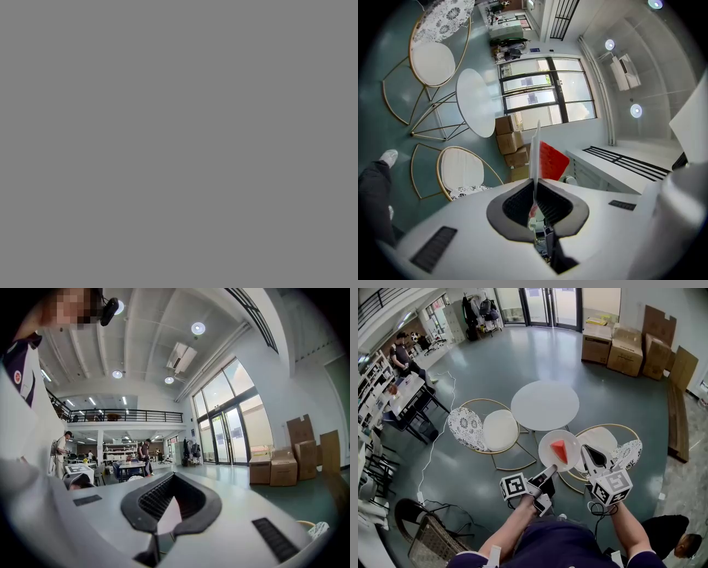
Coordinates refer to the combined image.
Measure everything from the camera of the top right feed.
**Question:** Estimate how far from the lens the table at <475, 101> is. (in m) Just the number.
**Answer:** 0.43

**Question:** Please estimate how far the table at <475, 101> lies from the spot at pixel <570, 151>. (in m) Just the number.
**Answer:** 3.28

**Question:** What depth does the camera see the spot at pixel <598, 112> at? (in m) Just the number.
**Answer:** 3.30

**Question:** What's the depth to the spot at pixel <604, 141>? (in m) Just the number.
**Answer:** 3.35

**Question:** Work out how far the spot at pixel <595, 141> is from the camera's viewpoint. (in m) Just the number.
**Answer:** 3.33

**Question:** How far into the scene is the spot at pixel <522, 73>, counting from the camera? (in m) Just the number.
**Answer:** 3.08

